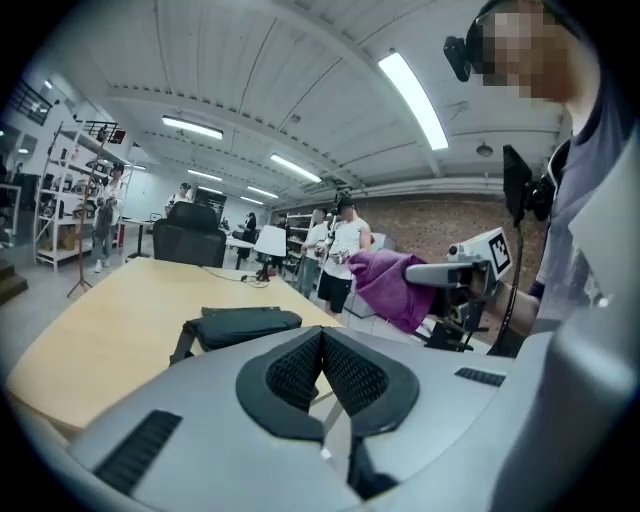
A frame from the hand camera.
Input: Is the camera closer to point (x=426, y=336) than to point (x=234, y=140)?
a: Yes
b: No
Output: a
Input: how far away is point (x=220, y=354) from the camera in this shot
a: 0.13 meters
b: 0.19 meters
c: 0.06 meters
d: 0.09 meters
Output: c
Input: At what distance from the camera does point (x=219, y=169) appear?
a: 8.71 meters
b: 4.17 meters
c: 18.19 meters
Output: b
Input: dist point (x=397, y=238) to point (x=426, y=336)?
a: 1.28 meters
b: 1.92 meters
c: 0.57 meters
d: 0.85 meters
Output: b
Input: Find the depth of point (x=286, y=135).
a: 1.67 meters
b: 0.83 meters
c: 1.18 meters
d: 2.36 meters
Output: d
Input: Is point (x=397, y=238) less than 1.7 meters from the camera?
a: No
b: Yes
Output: a
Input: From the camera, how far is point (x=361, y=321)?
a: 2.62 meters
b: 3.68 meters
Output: a
